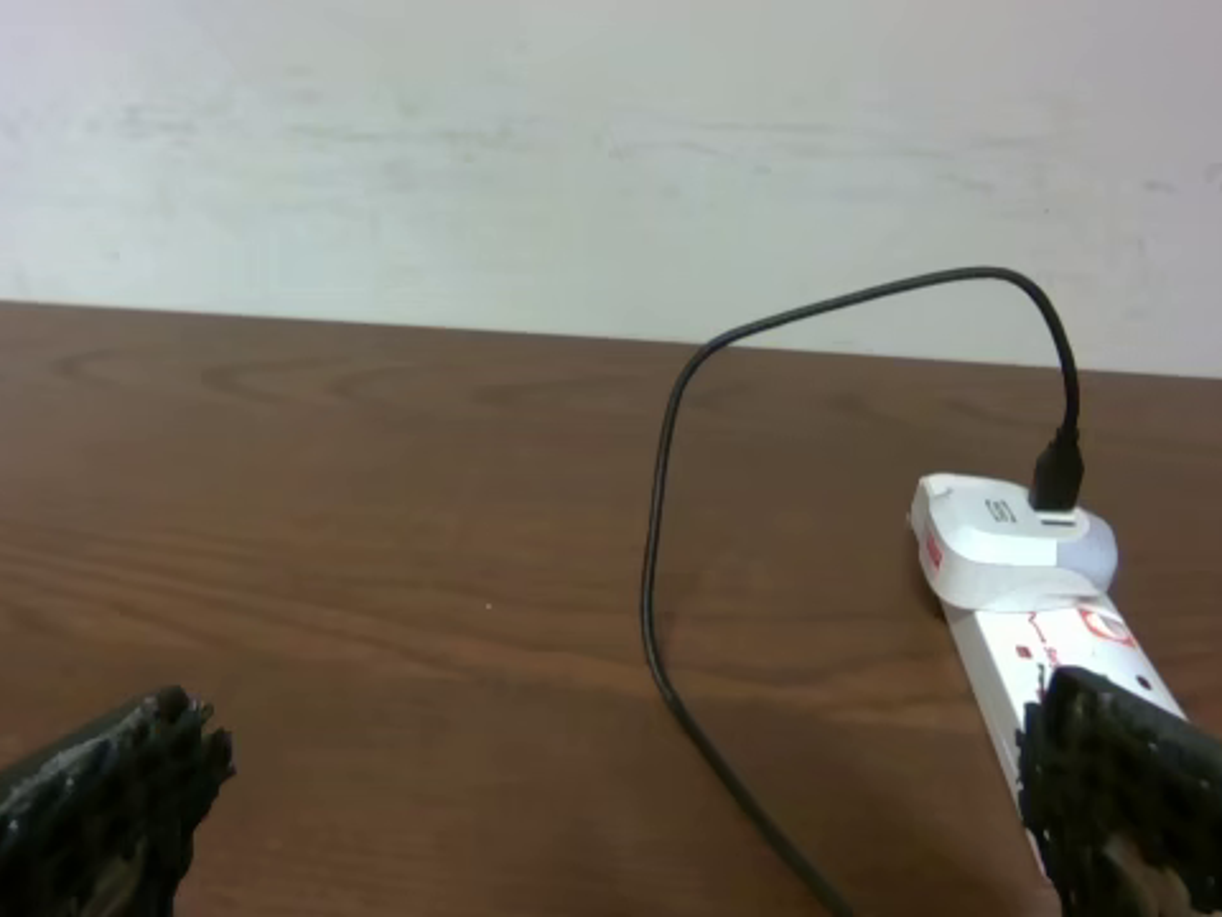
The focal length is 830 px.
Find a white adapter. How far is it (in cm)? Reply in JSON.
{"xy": [1019, 564], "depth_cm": 32.6}
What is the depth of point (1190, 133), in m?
0.509
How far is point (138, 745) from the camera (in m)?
0.078
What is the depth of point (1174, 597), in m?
0.375
